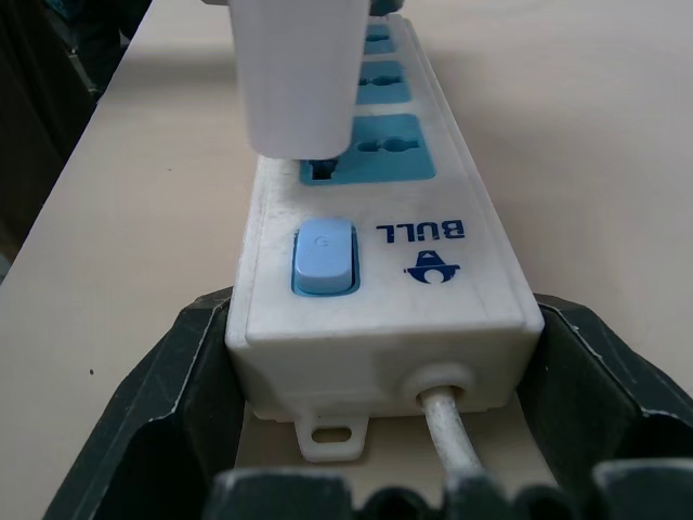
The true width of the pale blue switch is 10 millimetres.
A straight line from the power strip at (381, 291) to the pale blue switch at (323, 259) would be 12 millimetres long.
